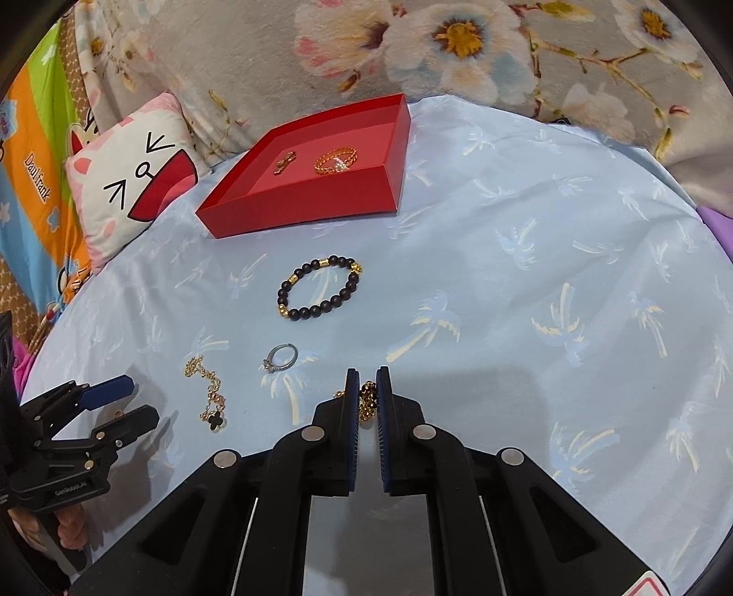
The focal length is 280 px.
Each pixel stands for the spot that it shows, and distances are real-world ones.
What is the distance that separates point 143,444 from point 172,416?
4.0 centimetres

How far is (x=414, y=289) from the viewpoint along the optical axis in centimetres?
19.3

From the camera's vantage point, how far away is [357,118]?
0.377m

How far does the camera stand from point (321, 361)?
0.173 metres

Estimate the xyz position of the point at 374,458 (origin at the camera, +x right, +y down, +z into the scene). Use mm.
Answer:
(3, 75, 127)

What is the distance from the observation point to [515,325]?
0.508 feet

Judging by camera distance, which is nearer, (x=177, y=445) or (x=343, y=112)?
(x=177, y=445)

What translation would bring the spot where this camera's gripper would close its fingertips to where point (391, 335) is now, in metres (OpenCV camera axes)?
(0.013, -0.020, 0.045)

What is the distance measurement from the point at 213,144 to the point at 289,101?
0.889 ft

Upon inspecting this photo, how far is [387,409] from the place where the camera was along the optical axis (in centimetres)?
9.1

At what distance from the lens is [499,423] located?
124 mm

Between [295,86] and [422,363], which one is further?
[295,86]

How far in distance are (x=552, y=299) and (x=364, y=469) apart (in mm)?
151

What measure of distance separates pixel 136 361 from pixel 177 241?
22.3 centimetres

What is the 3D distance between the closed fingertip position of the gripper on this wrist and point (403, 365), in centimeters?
3.5

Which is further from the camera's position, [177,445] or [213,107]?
[213,107]

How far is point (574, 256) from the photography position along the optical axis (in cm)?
17.8

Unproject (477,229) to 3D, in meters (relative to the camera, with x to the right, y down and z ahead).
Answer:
(0.091, -0.065, 0.216)

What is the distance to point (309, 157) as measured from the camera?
15.04 inches

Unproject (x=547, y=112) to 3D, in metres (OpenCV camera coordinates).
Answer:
(0.269, -0.294, 0.285)

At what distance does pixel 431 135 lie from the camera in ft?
1.014

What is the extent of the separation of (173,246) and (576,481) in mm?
509

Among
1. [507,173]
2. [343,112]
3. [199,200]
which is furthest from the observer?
[199,200]

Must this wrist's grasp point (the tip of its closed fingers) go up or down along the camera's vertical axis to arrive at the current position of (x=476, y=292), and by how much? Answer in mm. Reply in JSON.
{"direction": "up", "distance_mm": 47}

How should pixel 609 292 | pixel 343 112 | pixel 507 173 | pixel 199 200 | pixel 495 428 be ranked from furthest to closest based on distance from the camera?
1. pixel 199 200
2. pixel 343 112
3. pixel 507 173
4. pixel 609 292
5. pixel 495 428

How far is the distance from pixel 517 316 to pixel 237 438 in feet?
0.614

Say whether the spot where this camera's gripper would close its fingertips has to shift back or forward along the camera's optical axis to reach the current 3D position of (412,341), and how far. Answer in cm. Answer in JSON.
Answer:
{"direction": "forward", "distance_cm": 3.8}
